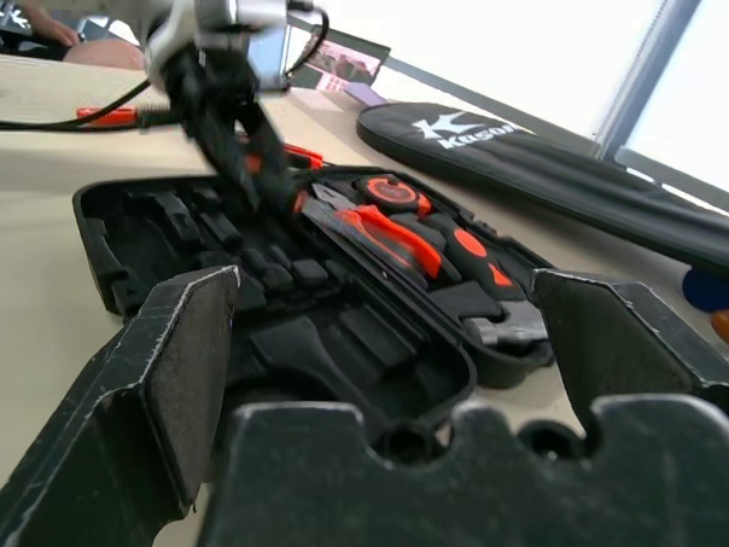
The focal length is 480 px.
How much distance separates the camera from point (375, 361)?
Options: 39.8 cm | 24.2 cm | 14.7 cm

24.2 cm

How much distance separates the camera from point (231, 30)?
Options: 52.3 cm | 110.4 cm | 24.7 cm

24.7 cm

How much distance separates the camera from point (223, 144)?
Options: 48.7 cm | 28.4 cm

28.4 cm

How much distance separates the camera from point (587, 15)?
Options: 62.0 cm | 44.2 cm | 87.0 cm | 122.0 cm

87.0 cm

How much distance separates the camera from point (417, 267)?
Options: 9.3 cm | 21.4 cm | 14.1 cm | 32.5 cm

32.5 cm

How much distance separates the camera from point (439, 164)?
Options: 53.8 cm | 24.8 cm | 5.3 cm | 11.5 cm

53.8 cm

